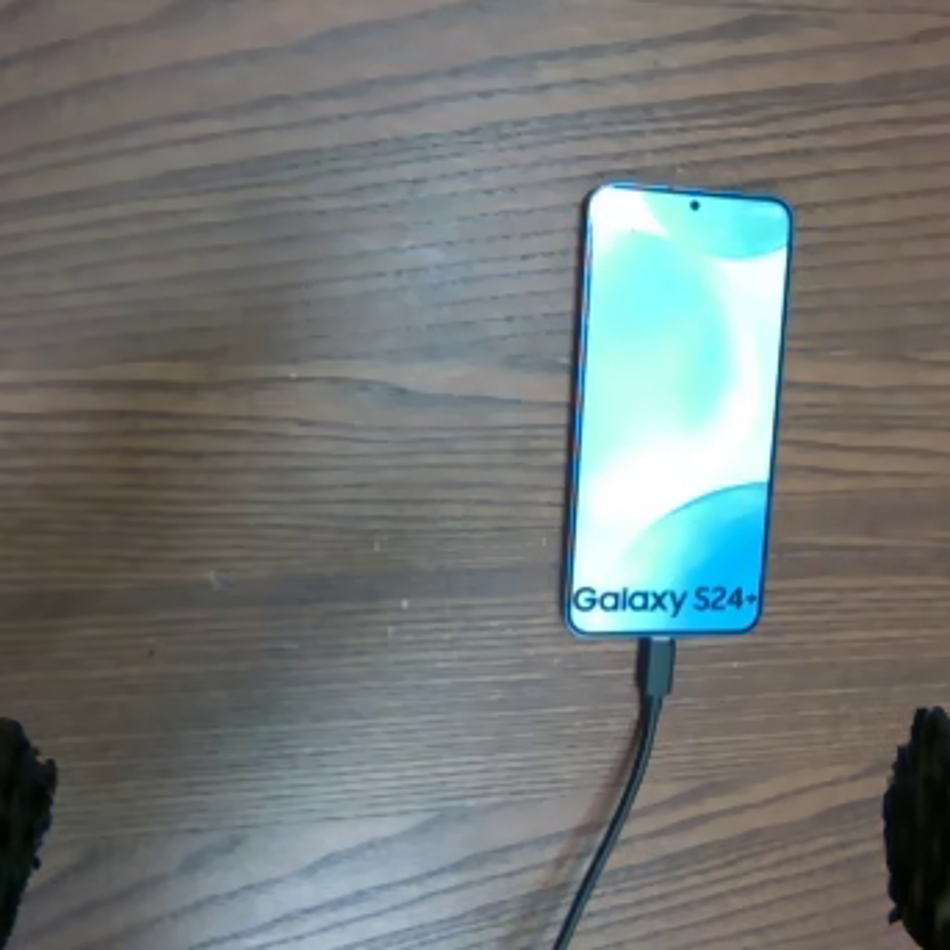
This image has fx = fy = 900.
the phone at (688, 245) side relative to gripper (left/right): right
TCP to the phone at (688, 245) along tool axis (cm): 24.1
